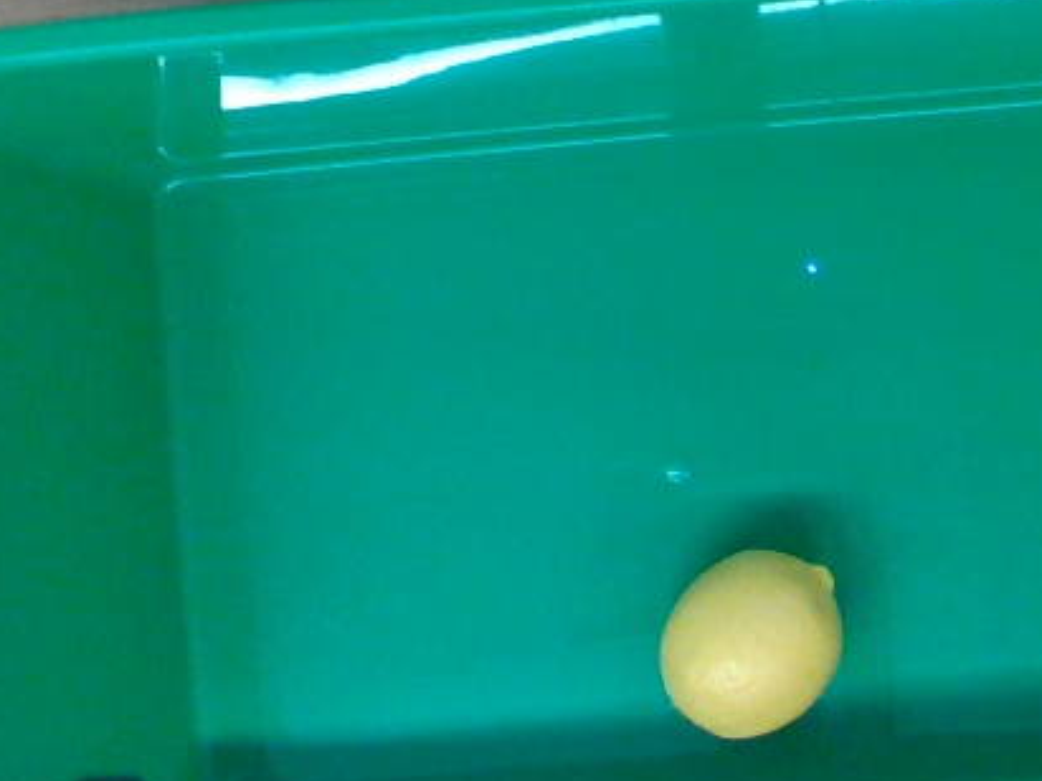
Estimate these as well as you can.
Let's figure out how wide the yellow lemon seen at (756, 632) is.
2.2 inches wide.
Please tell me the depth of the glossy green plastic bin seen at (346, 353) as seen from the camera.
Looks like 21.0 inches.
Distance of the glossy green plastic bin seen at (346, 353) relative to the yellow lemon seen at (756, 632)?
approx 6.7 inches
